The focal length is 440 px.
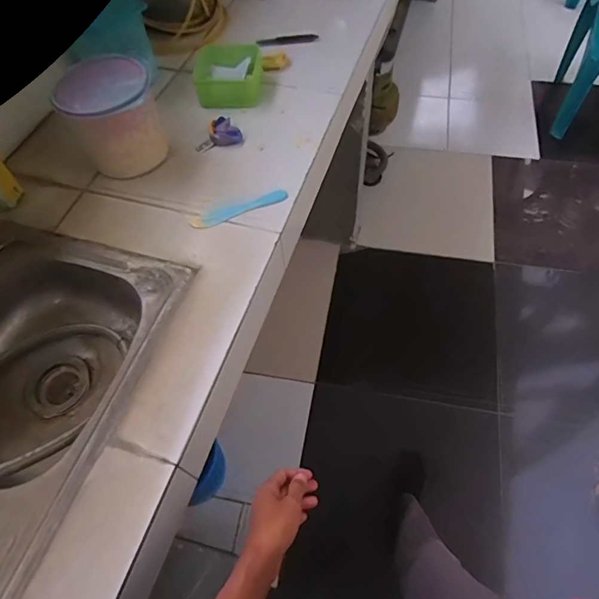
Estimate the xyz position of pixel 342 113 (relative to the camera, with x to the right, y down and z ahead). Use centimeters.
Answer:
(9.7, -41.7, 99.2)

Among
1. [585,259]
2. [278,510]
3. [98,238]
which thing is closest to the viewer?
[278,510]

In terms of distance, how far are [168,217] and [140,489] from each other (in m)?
0.45

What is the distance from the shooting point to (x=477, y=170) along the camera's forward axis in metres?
1.97

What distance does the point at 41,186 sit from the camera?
33.39 inches

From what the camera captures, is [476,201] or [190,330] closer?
[190,330]

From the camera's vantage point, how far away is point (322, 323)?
5.443ft

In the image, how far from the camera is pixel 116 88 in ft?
2.47

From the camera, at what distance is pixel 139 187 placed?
837 mm

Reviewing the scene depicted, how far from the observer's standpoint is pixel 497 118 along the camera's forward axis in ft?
7.18

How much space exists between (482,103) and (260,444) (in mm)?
1953

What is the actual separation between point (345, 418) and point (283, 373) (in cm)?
26.6

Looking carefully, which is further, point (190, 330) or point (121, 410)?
point (190, 330)

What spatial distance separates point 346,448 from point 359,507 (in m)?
0.19

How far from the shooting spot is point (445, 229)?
2.01 meters

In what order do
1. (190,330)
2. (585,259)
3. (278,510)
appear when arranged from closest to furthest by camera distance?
(278,510) → (190,330) → (585,259)

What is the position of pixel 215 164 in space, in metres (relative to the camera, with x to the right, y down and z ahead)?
(-0.162, -0.260, 0.852)

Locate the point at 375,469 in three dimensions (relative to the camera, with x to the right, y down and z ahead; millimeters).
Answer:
(262, 585, 1522)

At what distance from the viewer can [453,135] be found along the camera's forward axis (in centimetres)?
231.2

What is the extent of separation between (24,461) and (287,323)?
1.05m

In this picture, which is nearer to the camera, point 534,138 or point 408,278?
point 408,278

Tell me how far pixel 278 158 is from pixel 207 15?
503mm

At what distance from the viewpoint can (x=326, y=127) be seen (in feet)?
2.95
